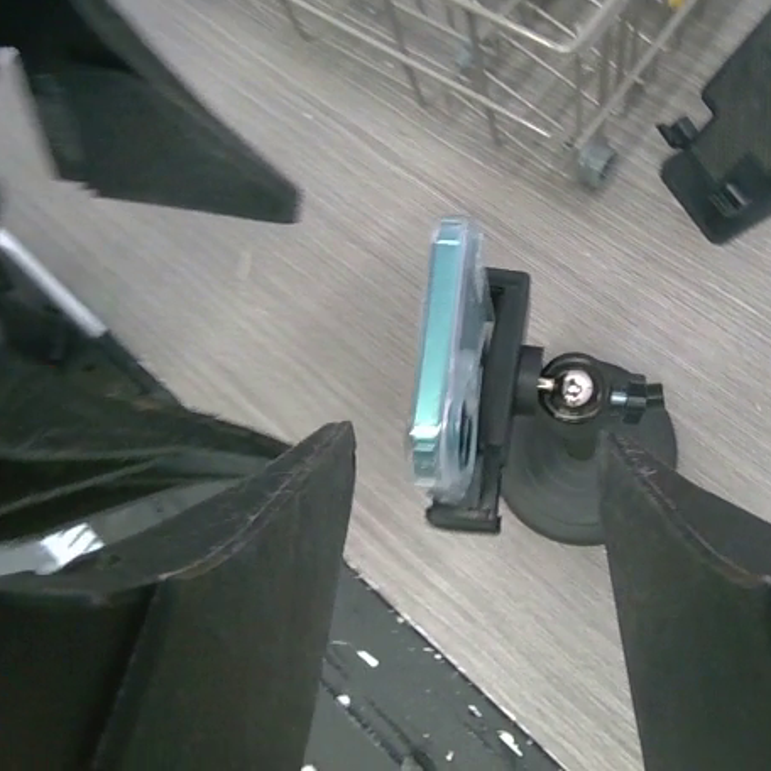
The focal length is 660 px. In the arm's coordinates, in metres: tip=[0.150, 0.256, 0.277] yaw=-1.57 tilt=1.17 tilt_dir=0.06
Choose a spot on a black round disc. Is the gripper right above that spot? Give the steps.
Black round disc: pixel (552, 491)
Going straight down, the gripper lands at: (547, 517)
Error right in the picture ≈ 0.003 m
Error up in the picture ≈ 0.015 m
Picture right, in the arm's axes = (cos(yaw), sin(yaw)) = (cos(-1.57), sin(-1.57)) = (0.001, -1.000)
Picture up, in the arm's axes = (-sin(yaw), cos(yaw)) = (1.000, 0.001)
Move = error right × picture right + error up × picture up = 0.003 × (0.001, -1.000) + 0.015 × (1.000, 0.001) = (0.015, -0.003) m
New position = tip + move = (0.150, 0.256) + (0.015, -0.003) = (0.165, 0.253) m
Length of the move = √(0.015² + (-0.003)²) = 0.015 m
Lined up (within 0.02 m)? 0.015 < 0.02, so yes
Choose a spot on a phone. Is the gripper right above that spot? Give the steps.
Phone: pixel (457, 306)
Going straight down, the gripper lands at: (547, 517)
Error right in the picture ≈ -0.006 m
Error up in the picture ≈ 0.038 m
Picture right, in the arm's axes = (cos(yaw), sin(yaw)) = (cos(-1.57), sin(-1.57)) = (0.001, -1.000)
Picture up, in the arm's axes = (-sin(yaw), cos(yaw)) = (1.000, 0.001)
Move = error right × picture right + error up × picture up = -0.006 × (0.001, -1.000) + 0.038 × (1.000, 0.001) = (0.038, 0.006) m
New position = tip + move = (0.150, 0.256) + (0.038, 0.006) = (0.188, 0.262) m
Length of the move = √(0.038² + 0.006²) = 0.038 m
Lined up (within 0.02 m)? 0.038 ≥ 0.02, so no
